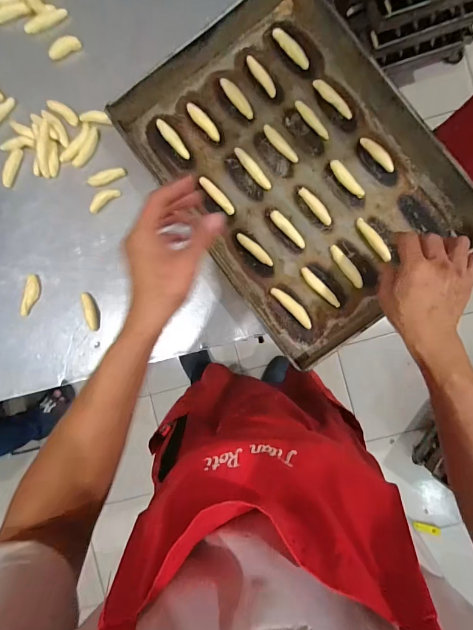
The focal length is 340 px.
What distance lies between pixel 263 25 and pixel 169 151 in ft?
0.843

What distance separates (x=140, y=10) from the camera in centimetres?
58.1

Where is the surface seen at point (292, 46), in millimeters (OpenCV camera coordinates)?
(92, -434, 558)

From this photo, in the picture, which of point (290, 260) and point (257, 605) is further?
point (290, 260)

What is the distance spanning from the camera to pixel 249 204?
0.566 m

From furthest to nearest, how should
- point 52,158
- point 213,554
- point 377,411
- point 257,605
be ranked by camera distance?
point 377,411 > point 52,158 > point 213,554 > point 257,605

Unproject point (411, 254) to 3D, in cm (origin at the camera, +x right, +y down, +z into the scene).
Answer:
(21.1, -7.2, 40.3)

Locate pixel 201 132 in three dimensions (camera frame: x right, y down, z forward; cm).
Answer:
(-5.7, -30.2, 57.5)

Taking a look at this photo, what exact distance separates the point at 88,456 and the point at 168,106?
1.791 feet

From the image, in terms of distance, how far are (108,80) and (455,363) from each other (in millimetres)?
693

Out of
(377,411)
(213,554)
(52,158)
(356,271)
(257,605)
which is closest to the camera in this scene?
(257,605)

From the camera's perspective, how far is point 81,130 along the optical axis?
592mm

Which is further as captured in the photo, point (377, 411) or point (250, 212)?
point (377, 411)

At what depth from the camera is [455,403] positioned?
1.197ft

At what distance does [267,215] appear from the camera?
1.853 ft

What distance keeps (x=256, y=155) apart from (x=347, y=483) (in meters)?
0.493

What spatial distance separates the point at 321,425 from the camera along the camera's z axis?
530 mm

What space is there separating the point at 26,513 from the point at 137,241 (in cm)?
28.3

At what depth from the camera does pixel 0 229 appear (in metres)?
0.619

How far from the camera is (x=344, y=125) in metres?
0.551

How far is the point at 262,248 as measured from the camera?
558 millimetres

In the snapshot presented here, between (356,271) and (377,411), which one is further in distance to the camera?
(377,411)

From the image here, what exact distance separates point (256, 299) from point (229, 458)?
0.911 feet
